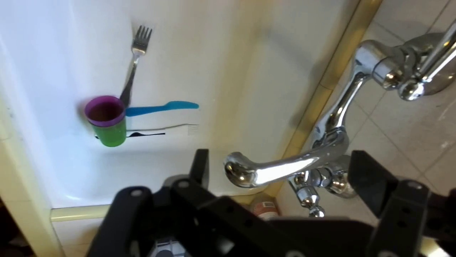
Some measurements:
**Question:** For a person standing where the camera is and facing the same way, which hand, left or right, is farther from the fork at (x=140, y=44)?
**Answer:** right

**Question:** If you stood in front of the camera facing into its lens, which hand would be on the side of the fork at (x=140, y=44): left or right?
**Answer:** right

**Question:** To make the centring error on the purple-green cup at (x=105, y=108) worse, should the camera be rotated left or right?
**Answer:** right

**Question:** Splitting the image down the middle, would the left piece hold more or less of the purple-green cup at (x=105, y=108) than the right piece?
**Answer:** more

